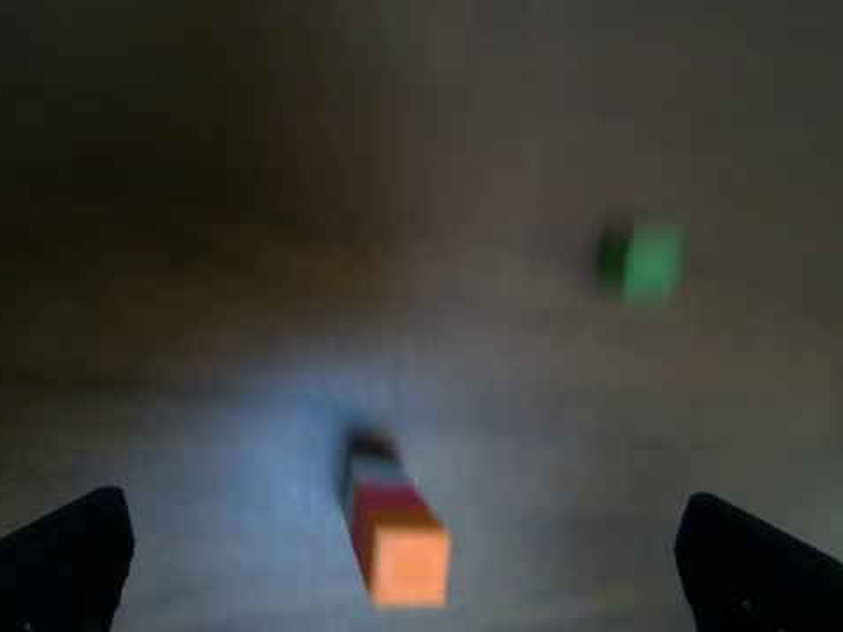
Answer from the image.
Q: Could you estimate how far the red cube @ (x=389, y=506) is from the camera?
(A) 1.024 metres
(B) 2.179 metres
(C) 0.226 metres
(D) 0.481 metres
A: C
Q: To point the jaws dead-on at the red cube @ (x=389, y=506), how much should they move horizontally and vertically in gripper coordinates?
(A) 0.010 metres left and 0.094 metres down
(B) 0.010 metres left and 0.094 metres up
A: A
